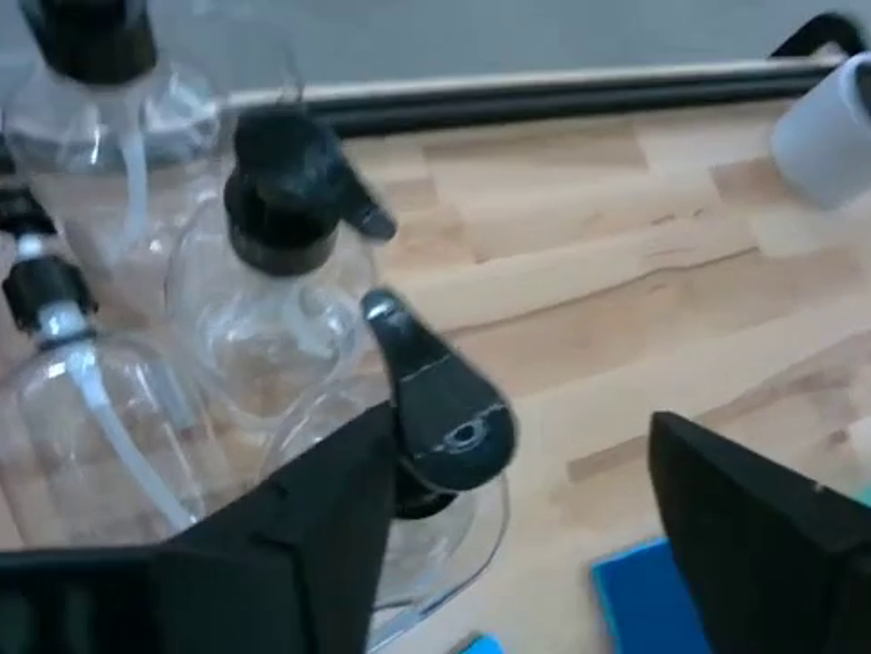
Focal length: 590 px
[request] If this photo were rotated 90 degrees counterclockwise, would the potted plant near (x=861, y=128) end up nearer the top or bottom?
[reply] top
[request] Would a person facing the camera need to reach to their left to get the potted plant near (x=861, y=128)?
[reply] yes
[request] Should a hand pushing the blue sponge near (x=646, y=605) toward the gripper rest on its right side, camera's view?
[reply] yes
